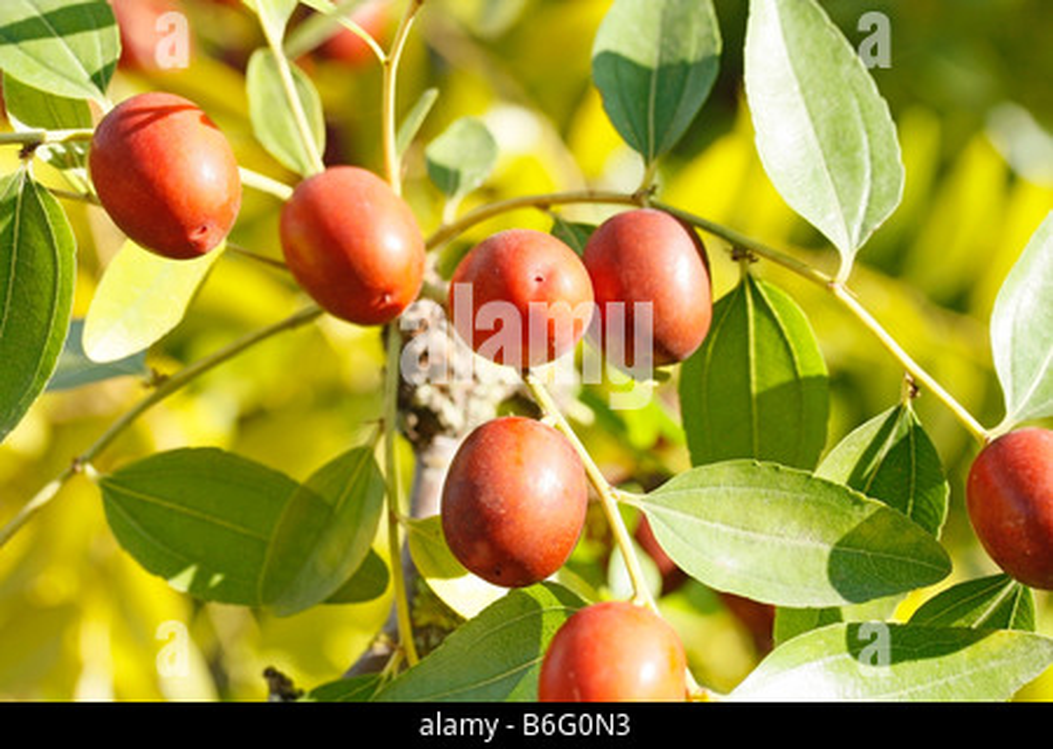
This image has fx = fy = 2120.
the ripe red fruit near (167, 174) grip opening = 2.0 centimetres
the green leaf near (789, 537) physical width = 1.8 centimetres
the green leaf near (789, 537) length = 4.6 centimetres
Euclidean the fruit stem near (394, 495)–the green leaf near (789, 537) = 6.9 centimetres
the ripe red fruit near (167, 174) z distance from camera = 29.4 centimetres
